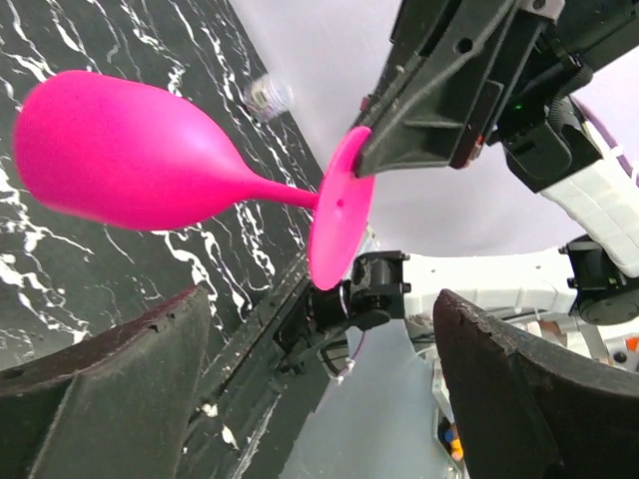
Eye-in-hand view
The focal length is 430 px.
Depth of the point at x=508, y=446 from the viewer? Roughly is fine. around 8cm
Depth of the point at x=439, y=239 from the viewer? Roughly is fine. around 83cm
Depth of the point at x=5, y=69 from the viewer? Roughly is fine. around 36cm
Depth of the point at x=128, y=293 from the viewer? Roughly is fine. around 39cm
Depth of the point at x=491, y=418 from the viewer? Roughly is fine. around 9cm
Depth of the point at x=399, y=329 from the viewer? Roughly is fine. around 85cm
